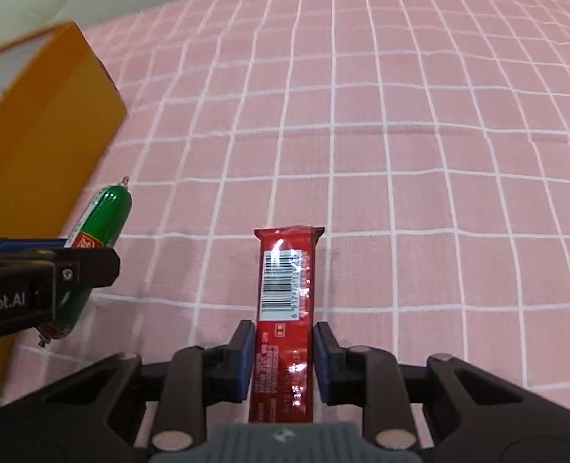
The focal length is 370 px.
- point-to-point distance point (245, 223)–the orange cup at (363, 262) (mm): can't see any orange cup
- the pink checked cloth at (443, 153) distance to camera (mm): 238
